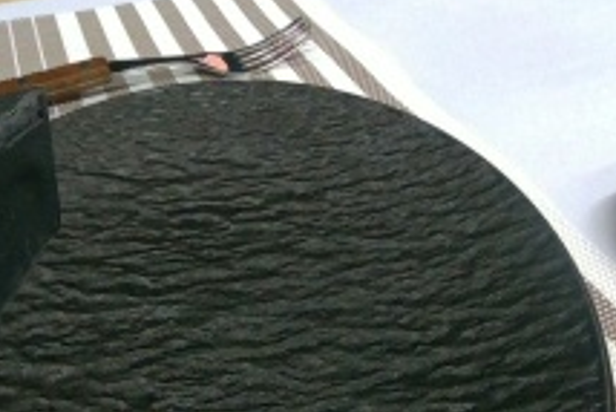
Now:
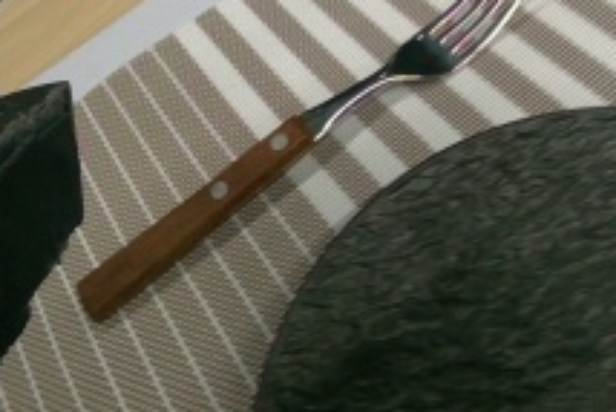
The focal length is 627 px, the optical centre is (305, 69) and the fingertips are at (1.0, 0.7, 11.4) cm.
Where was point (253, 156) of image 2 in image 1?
[59, 71]
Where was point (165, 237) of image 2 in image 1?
out of view
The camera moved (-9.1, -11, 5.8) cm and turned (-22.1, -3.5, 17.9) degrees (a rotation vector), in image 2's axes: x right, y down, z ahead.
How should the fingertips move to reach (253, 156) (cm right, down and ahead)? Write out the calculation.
Match in image 1: (59, 71)
Lens distortion: small
Corrected for the turn = (59, 71) rotated by (22.1, 3.5, -17.9) degrees = (65, -101)
Parallax in y = -101 - 156 = -257 px
Pixels from centre = -101 - 69 = -170 px
Depth = (focal length * move down - pixels from centre * move ahead) / parallax = (627 * (-11) - (-170) * 5.8) / (-257) = (-6897 - (-986)) / (-257) = -5911 / (-257) = 23.0 cm
Right of the camera = (x - centre x) * depth / focal length = (253 - 305) * 23.0 / 627 = -1.9 cm
Down from the camera = (y - centre y) * depth / focal length = (156 - 69) * 23.0 / 627 = 3.2 cm
Offset = (right, down, depth) - fingertips = (-1.9, 3.2, 23.0) - (1.0, 0.7, 11.4) = (-2.9, 2.5, 11.6) cm
Between the fingers? no
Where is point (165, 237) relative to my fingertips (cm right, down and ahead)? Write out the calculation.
Match in image 1: out of view, so can't triangulate
Estimated depth ~ 21.9 cm
Right of the camera = (x - centre x) * depth / focal length = (165 - 305) * 21.9 / 627 = -4.9 cm
Down from the camera = (y - centre y) * depth / focal length = (237 - 69) * 21.9 / 627 = 5.9 cm
Offset = (right, down, depth) - fingertips = (-4.9, 5.9, 21.9) - (1.0, 0.7, 11.4) = (-5.9, 5.2, 10.5) cm
Between the fingers? no
